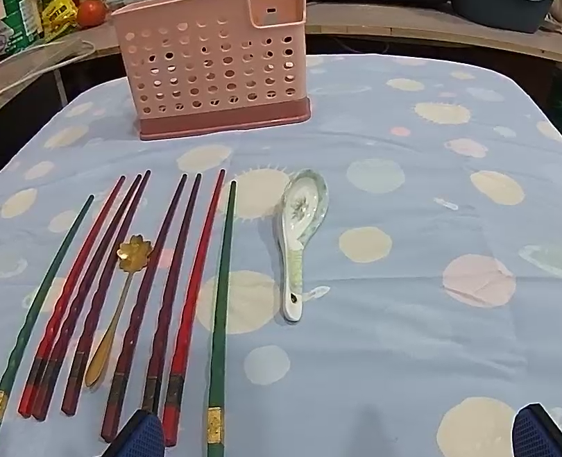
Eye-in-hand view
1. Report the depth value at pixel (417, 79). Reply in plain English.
It's 52.4 cm away.
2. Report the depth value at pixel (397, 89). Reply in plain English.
It's 49.8 cm away.
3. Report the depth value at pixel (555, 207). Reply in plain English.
It's 30.3 cm away.
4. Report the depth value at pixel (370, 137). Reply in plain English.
It's 39.6 cm away.
